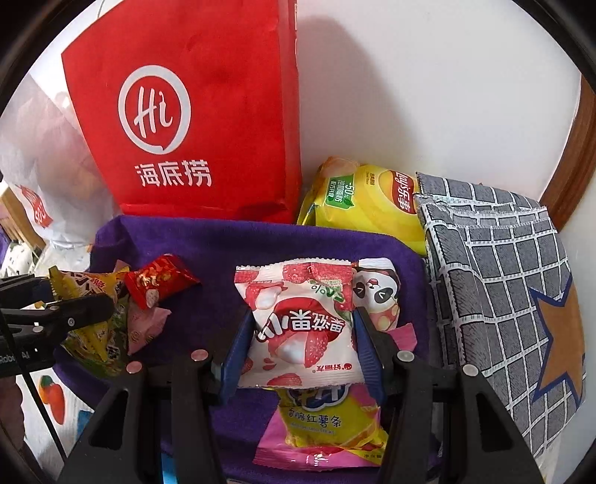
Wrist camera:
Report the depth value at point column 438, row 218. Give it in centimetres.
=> about 17.5 centimetres
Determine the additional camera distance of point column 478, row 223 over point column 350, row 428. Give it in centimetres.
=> about 11.5 centimetres
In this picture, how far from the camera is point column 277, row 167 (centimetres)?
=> about 16.7 centimetres
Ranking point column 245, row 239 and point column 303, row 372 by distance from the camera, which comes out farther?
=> point column 245, row 239
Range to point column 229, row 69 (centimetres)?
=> about 10.5 centimetres
